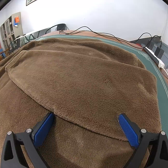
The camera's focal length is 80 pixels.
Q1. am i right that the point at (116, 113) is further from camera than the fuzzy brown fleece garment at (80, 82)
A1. no

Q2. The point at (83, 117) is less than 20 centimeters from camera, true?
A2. yes

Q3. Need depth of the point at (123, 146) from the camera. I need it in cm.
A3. The point at (123, 146) sits about 7 centimeters away.

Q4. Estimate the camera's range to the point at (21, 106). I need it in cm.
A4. Close to 10 centimeters.

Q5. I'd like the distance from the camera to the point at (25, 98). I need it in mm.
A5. I'd estimate 113 millimeters.

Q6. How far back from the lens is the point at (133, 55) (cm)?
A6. I'd say 18 centimeters.

